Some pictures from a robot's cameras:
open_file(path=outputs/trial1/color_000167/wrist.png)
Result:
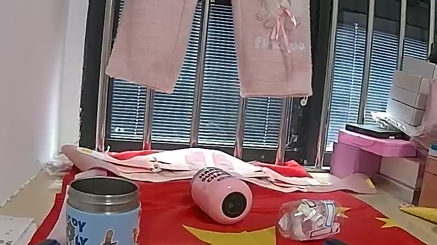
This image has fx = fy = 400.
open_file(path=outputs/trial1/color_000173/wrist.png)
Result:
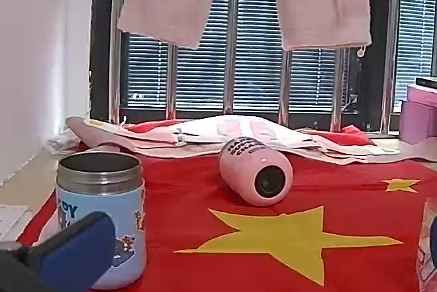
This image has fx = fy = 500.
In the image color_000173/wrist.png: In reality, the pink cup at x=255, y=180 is 0.080m wide.
